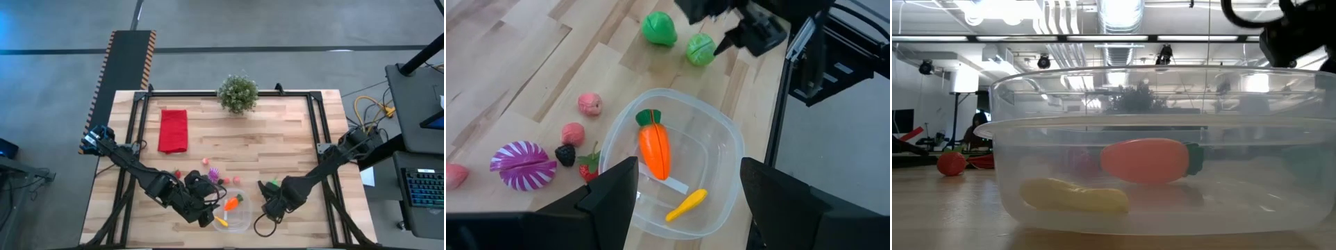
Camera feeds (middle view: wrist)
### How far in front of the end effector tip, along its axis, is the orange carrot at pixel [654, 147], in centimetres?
15.6

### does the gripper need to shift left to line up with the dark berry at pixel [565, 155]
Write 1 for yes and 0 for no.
1

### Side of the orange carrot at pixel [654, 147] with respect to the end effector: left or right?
left

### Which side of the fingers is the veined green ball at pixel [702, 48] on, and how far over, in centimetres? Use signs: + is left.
-4.1

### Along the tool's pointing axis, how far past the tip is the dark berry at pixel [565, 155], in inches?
5.6

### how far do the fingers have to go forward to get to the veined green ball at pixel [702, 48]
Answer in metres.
0.287

